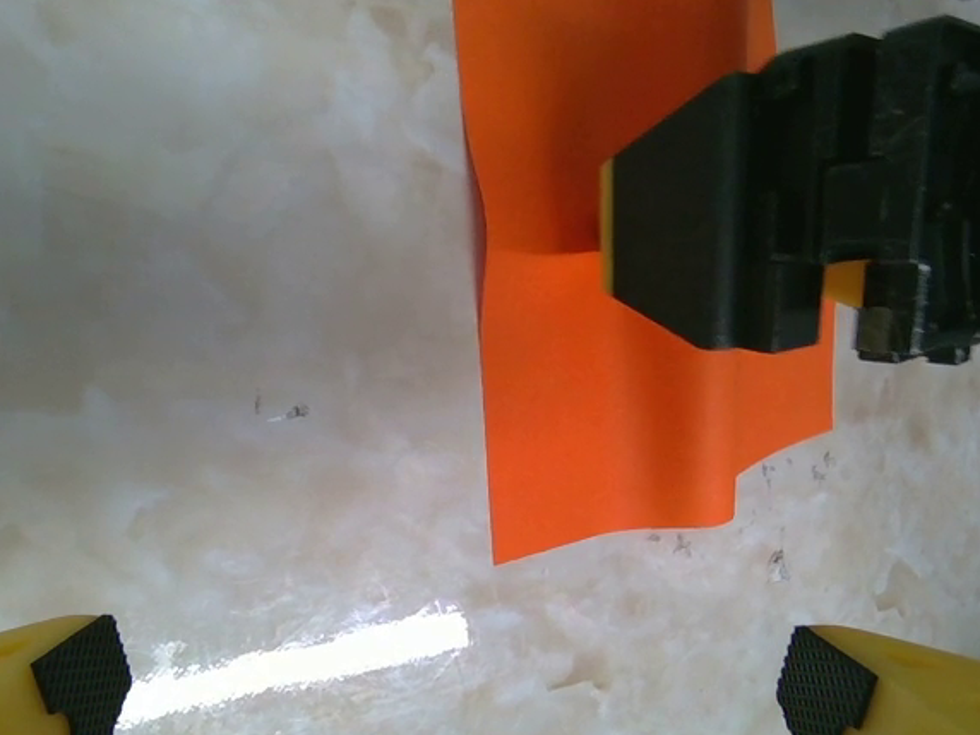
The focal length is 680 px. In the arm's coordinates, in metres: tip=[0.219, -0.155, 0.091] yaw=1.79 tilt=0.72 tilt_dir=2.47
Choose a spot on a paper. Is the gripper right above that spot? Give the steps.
Paper: pixel (631, 403)
Spot straight below the gripper: (261, 544)
Offset right in the picture ≈ 0.122 m
Offset up in the picture ≈ 0.033 m
Picture right, in the arm's axes = (cos(yaw), sin(yaw)) = (cos(1.79), sin(1.79)) = (-0.217, 0.976)
Picture up, in the arm's axes = (-sin(yaw), cos(yaw)) = (-0.976, -0.217)
Move = offset right * picture right + offset up * picture up = 0.122 * (-0.217, 0.976) + 0.033 * (-0.976, -0.217) = (-0.059, 0.112) m
New position = tip + move = (0.219, -0.155) + (-0.059, 0.112) = (0.160, -0.043) m
Distance to move = sqrt((-0.059)^2 + 0.112^2) = 0.127 m
Lined up (within 0.02 m)? 0.127 >= 0.02, so no
